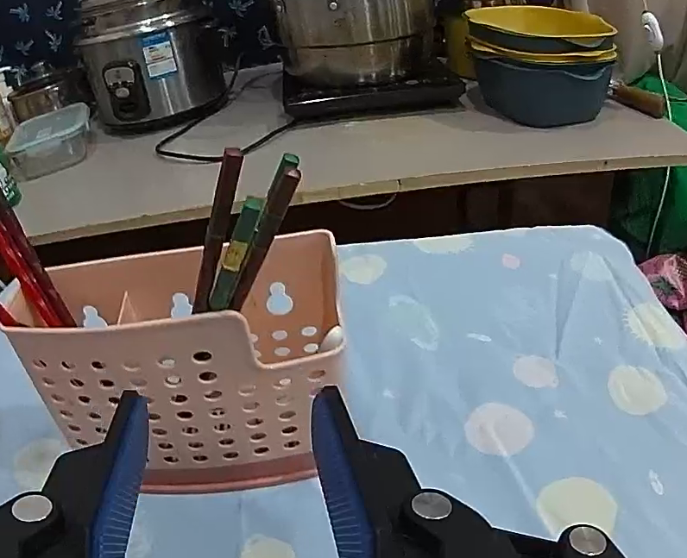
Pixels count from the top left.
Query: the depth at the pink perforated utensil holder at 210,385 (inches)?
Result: About 10.7 in from the camera.
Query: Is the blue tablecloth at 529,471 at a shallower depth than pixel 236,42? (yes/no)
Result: yes
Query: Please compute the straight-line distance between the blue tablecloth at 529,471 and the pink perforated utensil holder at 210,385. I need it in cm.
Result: 21.1 cm or so.
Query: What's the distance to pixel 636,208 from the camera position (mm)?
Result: About 822 mm.
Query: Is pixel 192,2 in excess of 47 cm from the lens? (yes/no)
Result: yes
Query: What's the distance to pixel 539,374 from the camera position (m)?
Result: 0.386 m or so.
